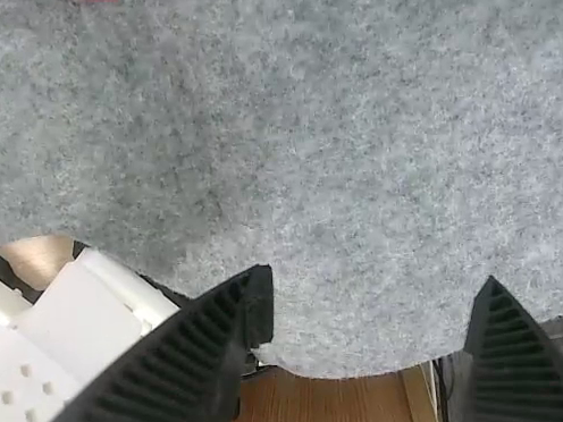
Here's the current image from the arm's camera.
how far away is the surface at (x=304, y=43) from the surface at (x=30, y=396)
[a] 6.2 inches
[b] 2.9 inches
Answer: [a] 6.2 inches
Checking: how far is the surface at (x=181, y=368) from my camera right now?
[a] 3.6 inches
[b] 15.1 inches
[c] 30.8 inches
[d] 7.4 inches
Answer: [a] 3.6 inches
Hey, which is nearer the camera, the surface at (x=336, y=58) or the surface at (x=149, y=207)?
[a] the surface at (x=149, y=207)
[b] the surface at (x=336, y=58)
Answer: [b] the surface at (x=336, y=58)
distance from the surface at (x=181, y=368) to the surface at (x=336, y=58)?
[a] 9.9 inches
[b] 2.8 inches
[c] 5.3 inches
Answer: [c] 5.3 inches
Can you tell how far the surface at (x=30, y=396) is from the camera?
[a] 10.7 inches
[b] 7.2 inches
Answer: [b] 7.2 inches
